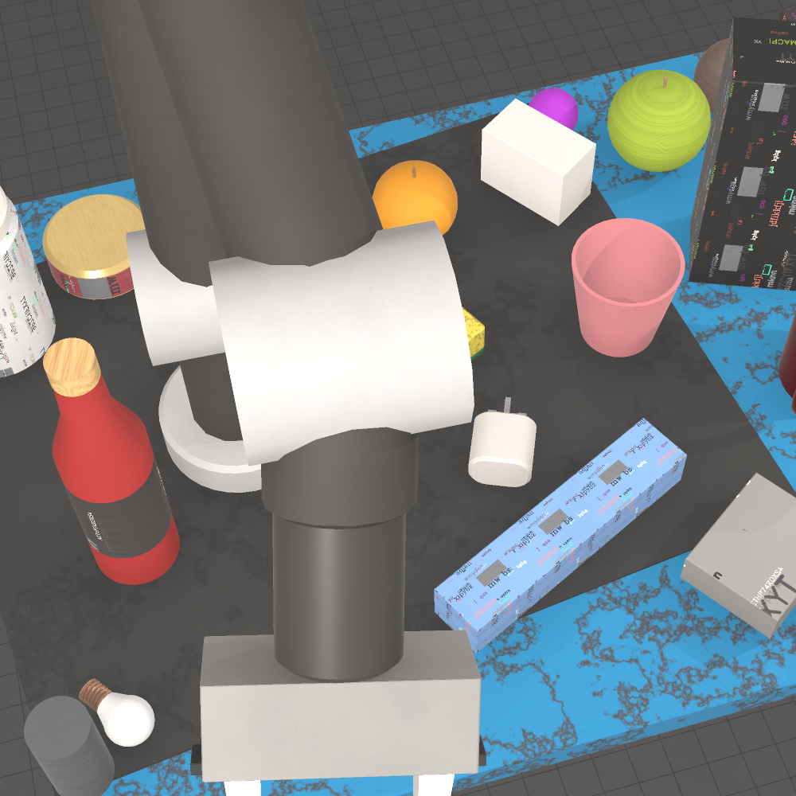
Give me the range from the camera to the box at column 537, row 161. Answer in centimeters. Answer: 117.0
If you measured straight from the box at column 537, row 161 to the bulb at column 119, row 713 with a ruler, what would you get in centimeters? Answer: 52.3
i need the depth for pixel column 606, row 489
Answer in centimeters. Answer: 103.5
